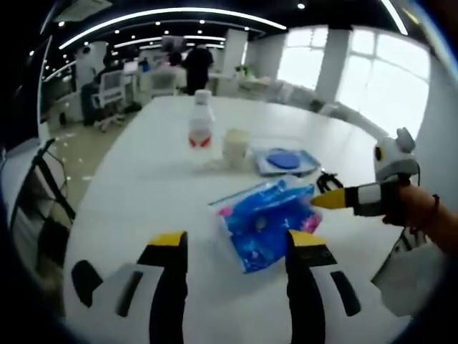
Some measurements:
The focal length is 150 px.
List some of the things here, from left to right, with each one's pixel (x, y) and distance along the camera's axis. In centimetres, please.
- white office chair: [163, 82], 191.2 cm
- white plastic bottle: [202, 120], 27.9 cm
- beige cup: [235, 142], 32.4 cm
- blue plastic package: [258, 224], 15.7 cm

